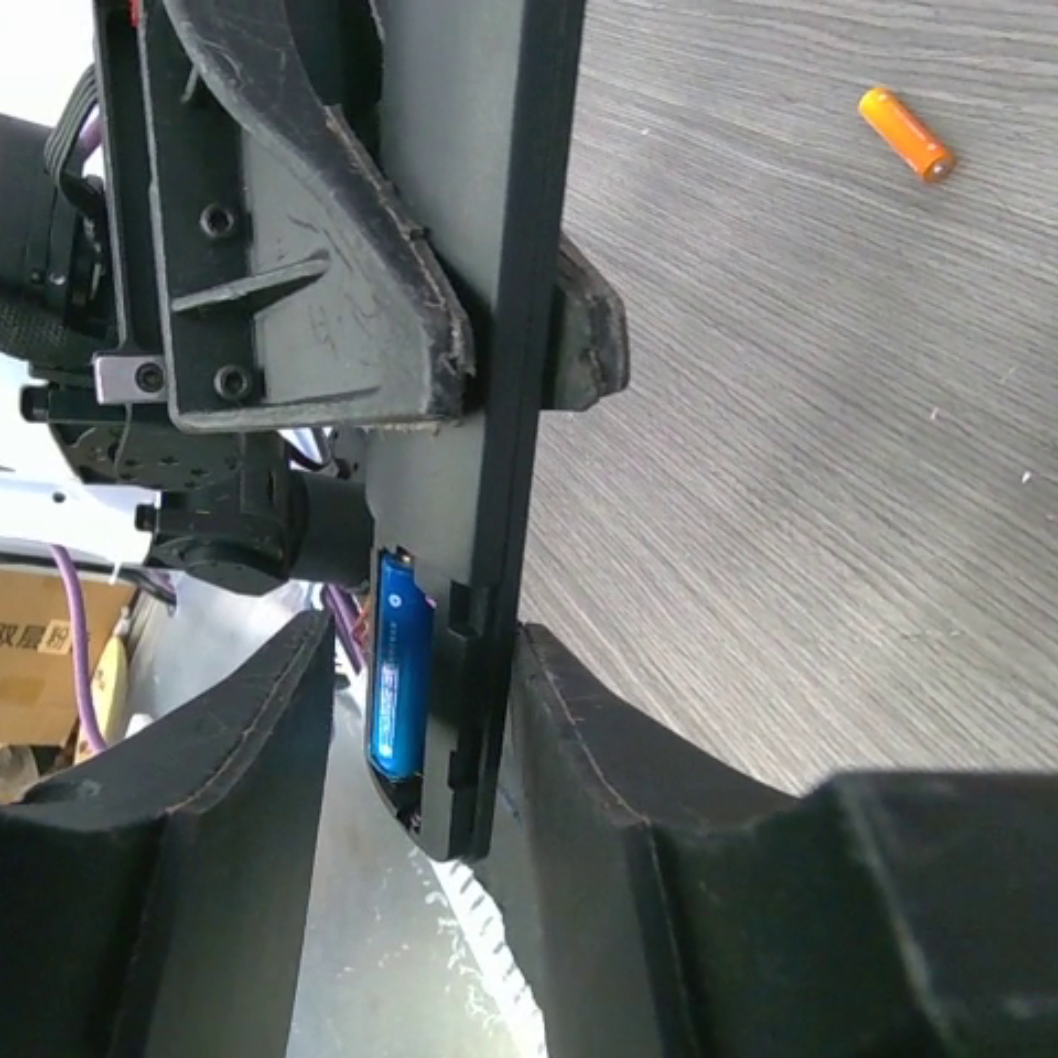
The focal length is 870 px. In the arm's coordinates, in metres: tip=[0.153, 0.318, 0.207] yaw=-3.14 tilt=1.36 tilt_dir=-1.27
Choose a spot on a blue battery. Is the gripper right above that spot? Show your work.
Blue battery: pixel (400, 677)
Spot straight below the gripper: (419, 632)
Error right in the picture ≈ -0.002 m
Error up in the picture ≈ -0.008 m
Picture right, in the arm's axes = (cos(yaw), sin(yaw)) = (cos(-3.14), sin(-3.14)) = (-1.000, -0.002)
Picture up, in the arm's axes = (-sin(yaw), cos(yaw)) = (0.002, -1.000)
Move = error right × picture right + error up × picture up = -0.002 × (-1.000, -0.002) + (-0.008) × (0.002, -1.000) = (0.002, 0.008) m
New position = tip + move = (0.153, 0.318) + (0.002, 0.008) = (0.155, 0.326) m
Length of the move = √(0.002² + 0.008²) = 0.008 m
Lined up (within 0.02 m)? 0.008 < 0.02, so yes
